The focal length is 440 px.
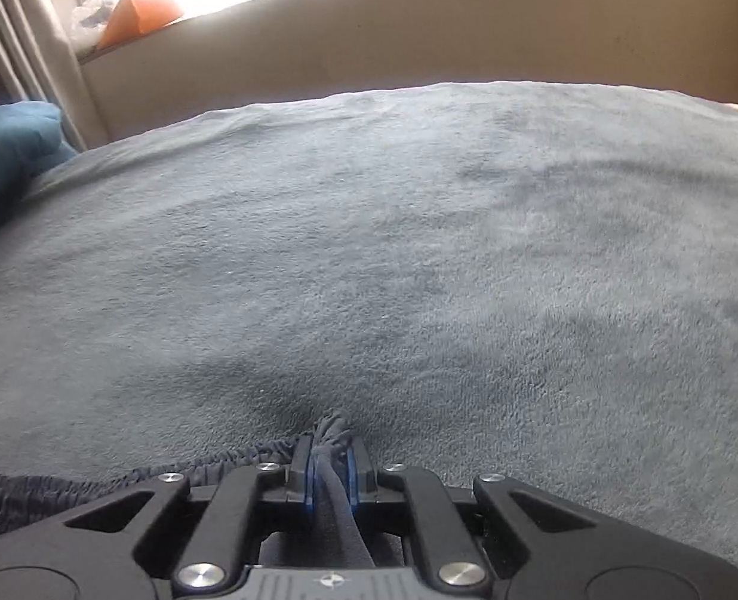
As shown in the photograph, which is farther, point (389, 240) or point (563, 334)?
point (389, 240)

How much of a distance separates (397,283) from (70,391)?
7.06 inches

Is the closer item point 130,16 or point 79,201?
point 79,201

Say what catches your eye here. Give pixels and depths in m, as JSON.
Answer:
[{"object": "shorts", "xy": [8, 498], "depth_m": 0.114}]

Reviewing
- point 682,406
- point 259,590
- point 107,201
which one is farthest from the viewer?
point 107,201

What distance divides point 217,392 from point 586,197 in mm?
249

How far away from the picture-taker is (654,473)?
0.417 ft

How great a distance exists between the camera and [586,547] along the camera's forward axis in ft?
0.189

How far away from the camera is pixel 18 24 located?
0.708m

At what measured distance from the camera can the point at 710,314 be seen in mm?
176

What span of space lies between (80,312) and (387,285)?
0.193 metres

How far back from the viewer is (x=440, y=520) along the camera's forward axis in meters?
0.070

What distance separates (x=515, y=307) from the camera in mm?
195

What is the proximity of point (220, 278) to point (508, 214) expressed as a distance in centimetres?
17.1

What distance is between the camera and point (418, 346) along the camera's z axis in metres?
0.185

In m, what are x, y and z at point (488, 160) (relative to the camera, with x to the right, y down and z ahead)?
(0.089, -0.103, 0.308)

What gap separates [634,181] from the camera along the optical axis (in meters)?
0.276

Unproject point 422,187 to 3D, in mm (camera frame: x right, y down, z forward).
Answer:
(36, -75, 286)
